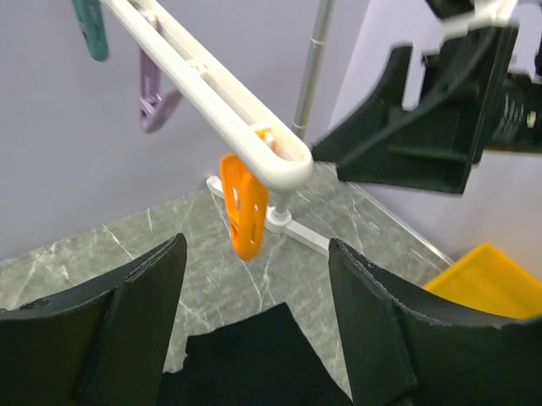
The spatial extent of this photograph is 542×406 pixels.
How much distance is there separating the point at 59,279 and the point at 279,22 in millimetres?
609

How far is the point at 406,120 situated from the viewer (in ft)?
0.683

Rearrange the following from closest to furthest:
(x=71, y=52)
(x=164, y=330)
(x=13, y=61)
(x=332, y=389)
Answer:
(x=164, y=330) < (x=13, y=61) < (x=71, y=52) < (x=332, y=389)

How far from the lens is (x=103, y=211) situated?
63.7 cm

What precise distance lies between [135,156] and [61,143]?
0.124m

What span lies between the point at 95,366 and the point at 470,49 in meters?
0.237

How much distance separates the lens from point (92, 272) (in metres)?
0.573

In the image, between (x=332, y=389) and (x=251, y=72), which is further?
(x=251, y=72)

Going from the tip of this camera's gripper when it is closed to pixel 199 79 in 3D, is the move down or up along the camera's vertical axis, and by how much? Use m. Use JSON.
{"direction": "up", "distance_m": 0.076}

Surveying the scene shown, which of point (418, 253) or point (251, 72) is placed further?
point (418, 253)

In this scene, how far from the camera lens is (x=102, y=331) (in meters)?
0.077

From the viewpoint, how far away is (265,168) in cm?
13.1

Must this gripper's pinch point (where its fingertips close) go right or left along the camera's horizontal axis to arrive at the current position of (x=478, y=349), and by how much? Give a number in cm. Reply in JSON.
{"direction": "right", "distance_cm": 3.6}

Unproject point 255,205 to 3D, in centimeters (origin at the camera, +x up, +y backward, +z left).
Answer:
(0.0, -16.8, 0.7)

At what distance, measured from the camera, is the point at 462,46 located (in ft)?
0.661

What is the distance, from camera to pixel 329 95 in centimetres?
86.1

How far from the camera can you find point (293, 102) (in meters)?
0.798

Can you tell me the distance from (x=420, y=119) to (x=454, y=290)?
1.933 feet

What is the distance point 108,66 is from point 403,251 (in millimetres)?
670

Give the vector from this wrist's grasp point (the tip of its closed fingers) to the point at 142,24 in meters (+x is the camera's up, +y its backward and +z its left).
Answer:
(0.114, -0.026, 0.062)

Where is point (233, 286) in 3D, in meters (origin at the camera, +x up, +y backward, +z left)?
(-0.147, -0.602, 0.066)

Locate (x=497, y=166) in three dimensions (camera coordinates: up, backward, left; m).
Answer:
(0.077, -0.651, -0.452)

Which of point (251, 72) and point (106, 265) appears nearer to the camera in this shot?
point (106, 265)

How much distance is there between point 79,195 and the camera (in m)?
0.584

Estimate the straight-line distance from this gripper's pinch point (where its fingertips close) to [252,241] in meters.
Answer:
0.034

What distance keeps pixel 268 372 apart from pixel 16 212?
0.478m

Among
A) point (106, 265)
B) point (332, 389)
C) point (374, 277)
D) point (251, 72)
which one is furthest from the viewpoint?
point (251, 72)
